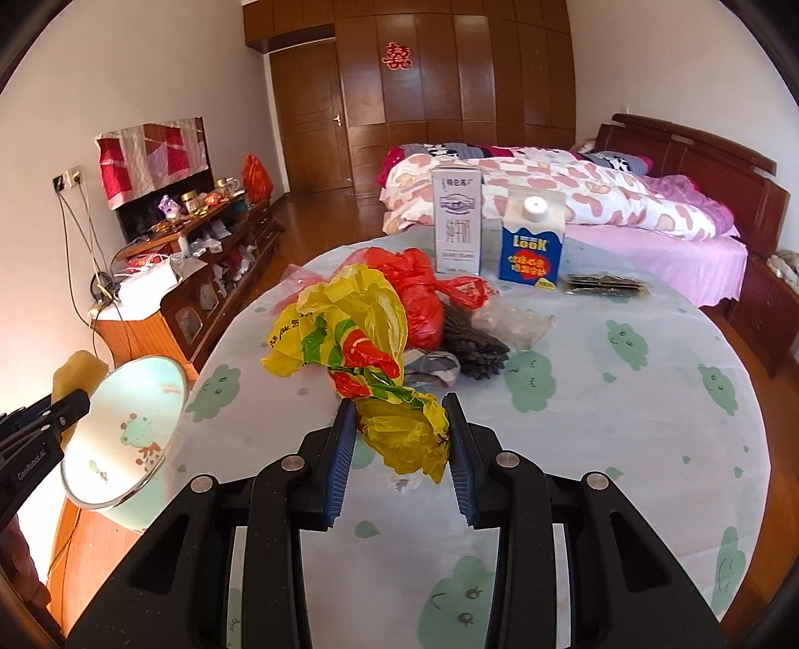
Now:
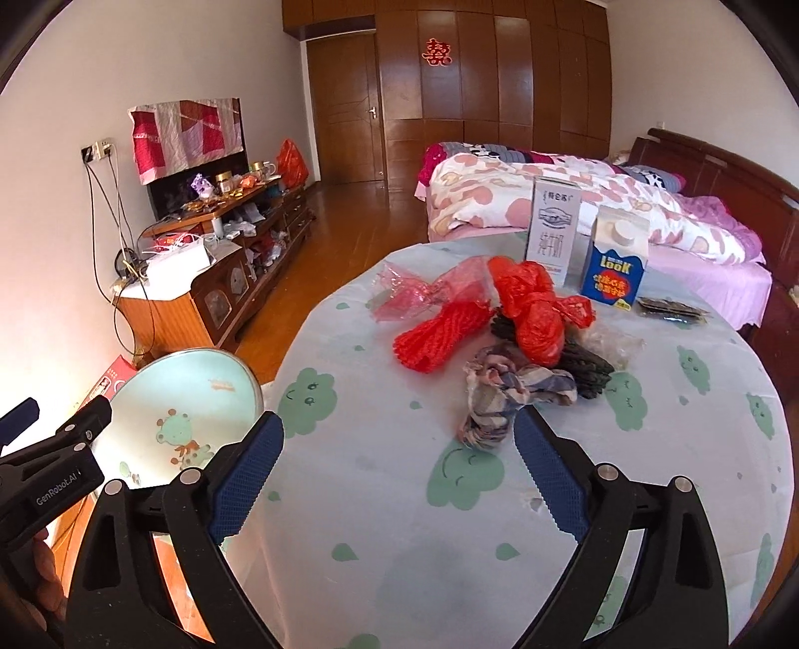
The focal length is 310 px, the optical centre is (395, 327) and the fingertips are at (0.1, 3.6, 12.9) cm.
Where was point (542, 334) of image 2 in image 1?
[414, 317]
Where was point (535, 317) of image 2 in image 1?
[408, 301]
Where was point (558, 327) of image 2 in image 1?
[432, 308]
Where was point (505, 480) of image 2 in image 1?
[375, 460]
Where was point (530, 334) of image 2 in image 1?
[404, 318]
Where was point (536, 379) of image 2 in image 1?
[407, 361]
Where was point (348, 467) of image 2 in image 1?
[237, 445]
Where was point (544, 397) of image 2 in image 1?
[422, 379]
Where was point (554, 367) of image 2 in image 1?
[433, 348]
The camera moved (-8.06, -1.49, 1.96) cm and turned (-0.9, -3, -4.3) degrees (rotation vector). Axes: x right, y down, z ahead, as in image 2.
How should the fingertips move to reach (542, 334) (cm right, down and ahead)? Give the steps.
In image 1: (414, 317)
Lens distortion: too large to triangulate
Estimated depth: about 20.8 cm
Right of the camera: about 10.7 cm
Down from the camera: about 0.5 cm
From the fingertips = (right, down, depth) - fingertips = (10.7, 0.5, 20.8) - (0.1, 3.6, 12.9) = (10.6, -3.1, 7.9) cm
Between the fingers? no
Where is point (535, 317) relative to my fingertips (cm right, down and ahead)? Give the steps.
In image 1: (408, 301)
Lens distortion: too large to triangulate
Estimated depth: about 21.3 cm
Right of the camera: about 10.4 cm
Down from the camera: about -0.7 cm
From the fingertips = (right, down, depth) - fingertips = (10.4, -0.7, 21.3) - (0.1, 3.6, 12.9) = (10.3, -4.3, 8.4) cm
Between the fingers? no
